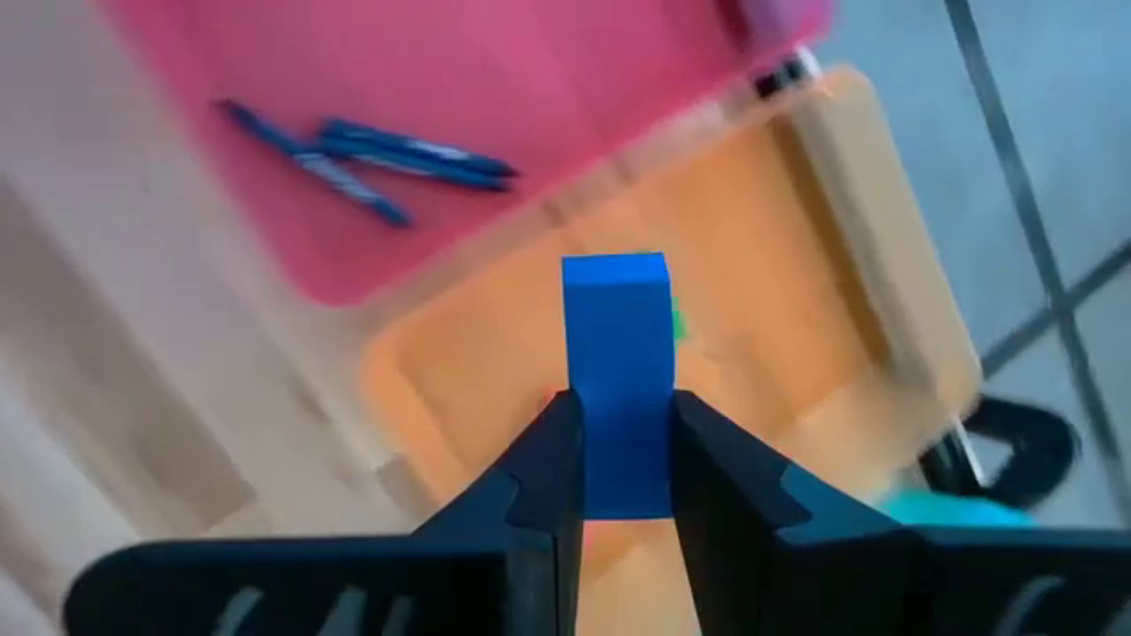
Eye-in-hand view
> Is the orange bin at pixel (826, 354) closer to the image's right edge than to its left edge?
yes
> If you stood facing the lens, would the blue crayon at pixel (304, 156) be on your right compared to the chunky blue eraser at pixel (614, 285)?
yes
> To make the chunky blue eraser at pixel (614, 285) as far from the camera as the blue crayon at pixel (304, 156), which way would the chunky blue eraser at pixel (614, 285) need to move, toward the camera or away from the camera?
away from the camera
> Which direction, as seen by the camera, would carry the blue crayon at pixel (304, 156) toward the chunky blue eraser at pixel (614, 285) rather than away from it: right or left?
right
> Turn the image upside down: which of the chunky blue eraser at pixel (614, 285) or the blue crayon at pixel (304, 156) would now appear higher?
the chunky blue eraser
